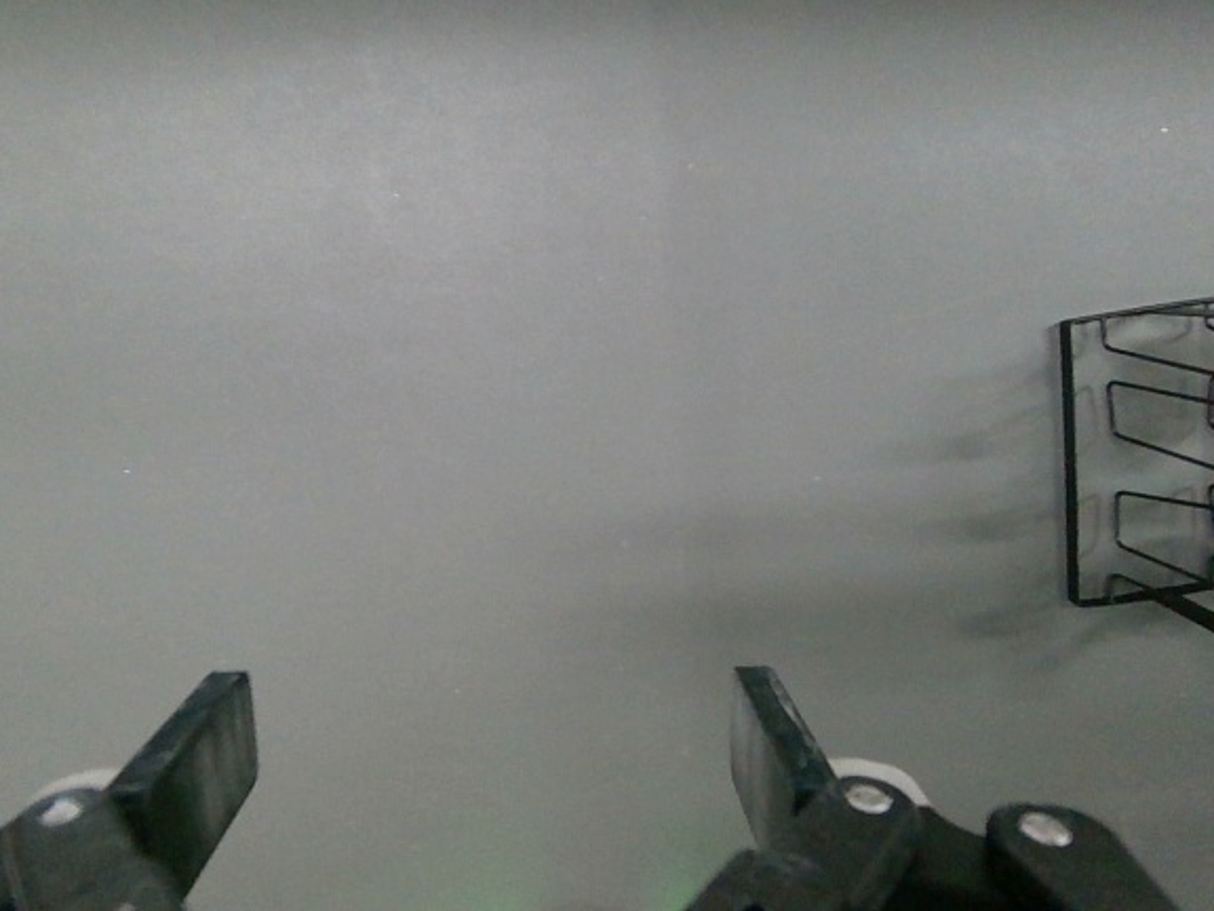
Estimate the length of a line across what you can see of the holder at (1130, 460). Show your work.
Actual size ≈ 23.0 cm
Edge pixels: (1133, 308), (1133, 602)
Size in pixels = 602 − 308 = 294 px
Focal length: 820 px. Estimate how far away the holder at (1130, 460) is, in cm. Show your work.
Distance from the camera = focal length × actual size / size in pixels = 820 × 23.0 / 294 = 64.1 cm
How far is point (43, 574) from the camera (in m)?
0.66
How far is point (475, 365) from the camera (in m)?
0.63
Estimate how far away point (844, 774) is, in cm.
11.5
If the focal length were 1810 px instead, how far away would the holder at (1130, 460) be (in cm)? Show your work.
Distance from the camera = focal length × actual size / size in pixels = 1810 × 23.0 / 294 = 141.6 cm
